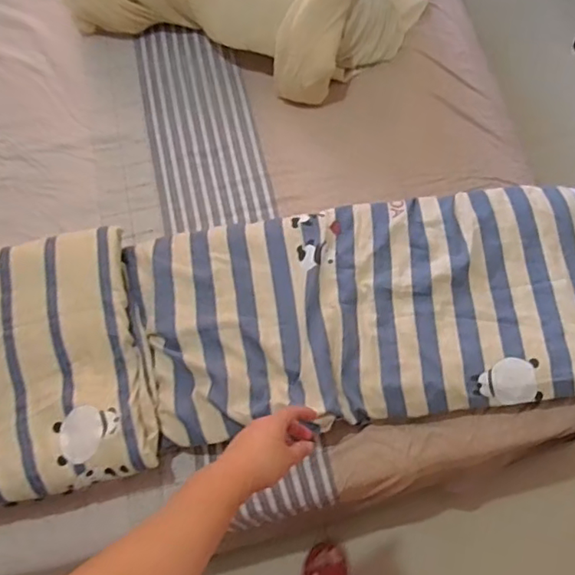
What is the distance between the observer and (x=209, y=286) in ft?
3.542

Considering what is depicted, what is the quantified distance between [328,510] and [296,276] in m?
0.621

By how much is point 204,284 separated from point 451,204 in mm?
500

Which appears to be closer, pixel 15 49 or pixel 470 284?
pixel 470 284

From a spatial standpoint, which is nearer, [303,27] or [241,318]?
[241,318]

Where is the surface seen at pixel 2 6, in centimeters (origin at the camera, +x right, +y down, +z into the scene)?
(-65.3, -66.0, 149.5)

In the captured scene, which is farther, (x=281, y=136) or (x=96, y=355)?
(x=281, y=136)

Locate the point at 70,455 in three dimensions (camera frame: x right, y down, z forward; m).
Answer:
(-0.339, 0.274, 0.957)

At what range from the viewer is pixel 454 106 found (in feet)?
4.055

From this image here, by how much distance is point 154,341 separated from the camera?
1.061 m

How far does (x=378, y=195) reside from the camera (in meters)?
1.214

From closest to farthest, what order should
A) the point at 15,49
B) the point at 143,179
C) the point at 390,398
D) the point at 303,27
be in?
the point at 390,398, the point at 303,27, the point at 143,179, the point at 15,49

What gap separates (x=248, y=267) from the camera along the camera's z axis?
1091 mm

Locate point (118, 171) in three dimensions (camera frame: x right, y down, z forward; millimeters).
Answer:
(-349, -246, 1297)

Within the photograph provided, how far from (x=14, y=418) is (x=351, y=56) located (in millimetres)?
986

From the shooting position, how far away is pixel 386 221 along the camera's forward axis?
1.083m

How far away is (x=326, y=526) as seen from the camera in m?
1.332

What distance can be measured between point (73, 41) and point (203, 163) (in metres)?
0.468

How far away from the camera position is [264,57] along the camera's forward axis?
4.200 ft

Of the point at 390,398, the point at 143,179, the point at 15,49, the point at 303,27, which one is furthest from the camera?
the point at 15,49

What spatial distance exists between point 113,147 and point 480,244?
820mm

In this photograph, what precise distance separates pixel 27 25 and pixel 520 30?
160.9 cm

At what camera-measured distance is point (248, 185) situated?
124.2cm
